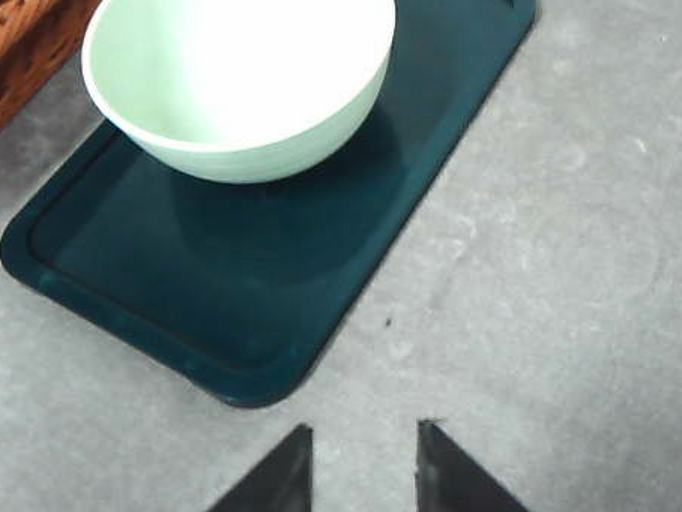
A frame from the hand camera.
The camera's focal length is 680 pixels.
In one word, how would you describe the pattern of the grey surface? Mottled
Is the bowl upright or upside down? The bowl is upright, with its open side facing up.
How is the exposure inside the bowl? Overexposed, almost pure white
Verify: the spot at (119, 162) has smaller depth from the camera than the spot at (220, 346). nope
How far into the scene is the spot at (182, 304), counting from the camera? Relative to the camera, the spot at (182, 304) sits at a depth of 297 millimetres.
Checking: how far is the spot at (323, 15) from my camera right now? The distance from the camera to the spot at (323, 15) is 330 millimetres.
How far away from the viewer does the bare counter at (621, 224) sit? In this image, the depth of the bare counter at (621, 224) is roughly 294 millimetres.
